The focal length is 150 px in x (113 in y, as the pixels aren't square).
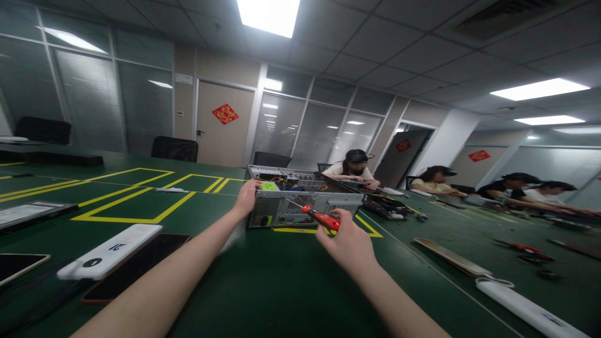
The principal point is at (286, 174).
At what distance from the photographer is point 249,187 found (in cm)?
40.9

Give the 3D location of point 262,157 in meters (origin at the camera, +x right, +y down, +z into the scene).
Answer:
(-0.277, -0.269, 1.729)

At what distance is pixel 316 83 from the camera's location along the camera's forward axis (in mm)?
2735

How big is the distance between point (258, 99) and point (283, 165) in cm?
188.7

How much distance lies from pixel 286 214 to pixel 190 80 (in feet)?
10.565

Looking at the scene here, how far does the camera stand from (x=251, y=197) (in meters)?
0.394

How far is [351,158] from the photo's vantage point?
53.90 inches

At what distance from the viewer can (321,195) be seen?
1.600 feet

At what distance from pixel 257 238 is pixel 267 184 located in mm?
223

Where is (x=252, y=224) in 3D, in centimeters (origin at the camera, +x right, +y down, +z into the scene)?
(-10.3, 20.5, 45.7)

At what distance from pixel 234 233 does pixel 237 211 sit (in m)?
0.138

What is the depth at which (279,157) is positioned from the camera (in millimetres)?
1776

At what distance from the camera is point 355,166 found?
1.406 metres

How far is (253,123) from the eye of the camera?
279.5 cm

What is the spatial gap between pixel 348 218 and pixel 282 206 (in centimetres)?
23.4

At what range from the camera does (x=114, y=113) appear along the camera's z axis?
2.229 metres

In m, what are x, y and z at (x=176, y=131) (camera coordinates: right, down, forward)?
(-1.931, -1.020, 2.618)

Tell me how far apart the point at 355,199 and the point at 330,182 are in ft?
0.763
